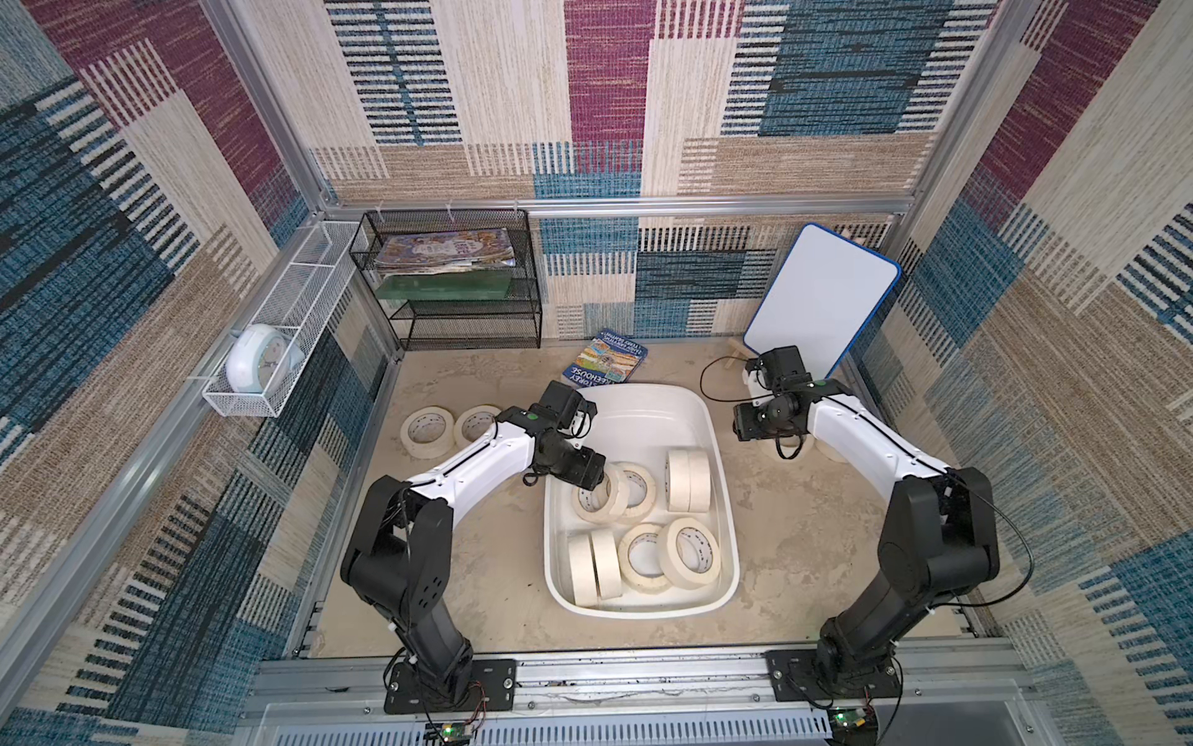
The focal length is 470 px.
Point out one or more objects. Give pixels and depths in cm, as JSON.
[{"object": "black wire shelf rack", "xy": [488, 298], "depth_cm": 95.5}]
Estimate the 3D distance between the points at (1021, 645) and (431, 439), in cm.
113.6
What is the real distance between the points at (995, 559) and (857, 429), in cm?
18.0
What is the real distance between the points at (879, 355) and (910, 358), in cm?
11.9
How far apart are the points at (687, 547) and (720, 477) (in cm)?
14.5
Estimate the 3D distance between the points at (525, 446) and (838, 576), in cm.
64.2
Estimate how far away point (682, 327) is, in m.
1.264
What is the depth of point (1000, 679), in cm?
74.6
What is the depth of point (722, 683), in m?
0.761
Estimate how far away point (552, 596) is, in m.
0.754
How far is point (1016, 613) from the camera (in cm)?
77.2
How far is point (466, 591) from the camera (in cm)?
84.9
